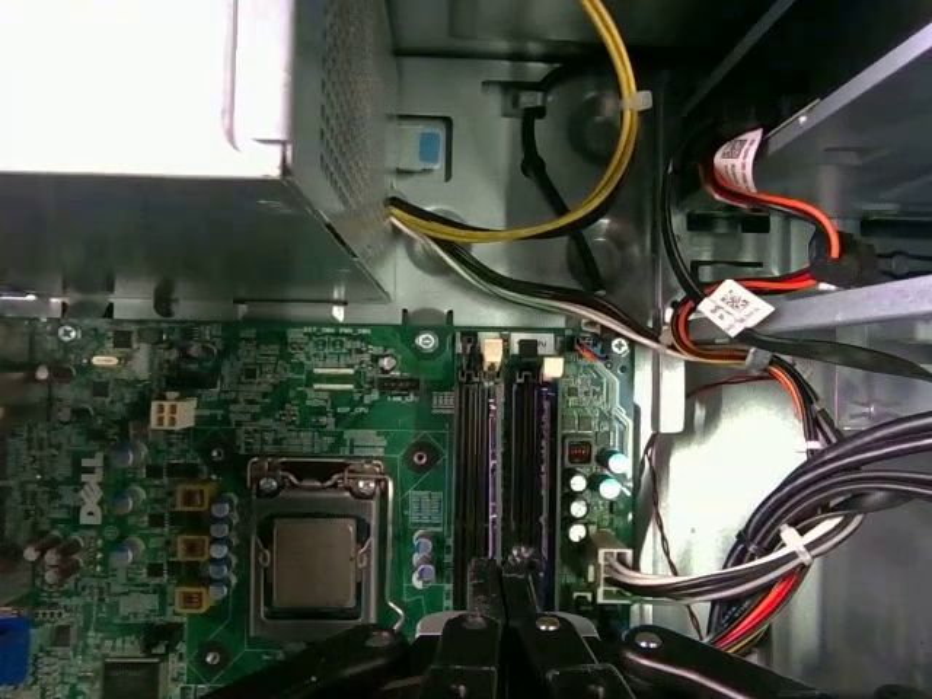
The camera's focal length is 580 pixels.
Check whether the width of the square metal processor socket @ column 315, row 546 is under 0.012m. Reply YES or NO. NO
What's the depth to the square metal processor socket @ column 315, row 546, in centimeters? 20.8cm
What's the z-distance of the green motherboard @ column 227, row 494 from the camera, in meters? 0.211m
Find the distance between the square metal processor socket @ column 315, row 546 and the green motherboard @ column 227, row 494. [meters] 0.038m
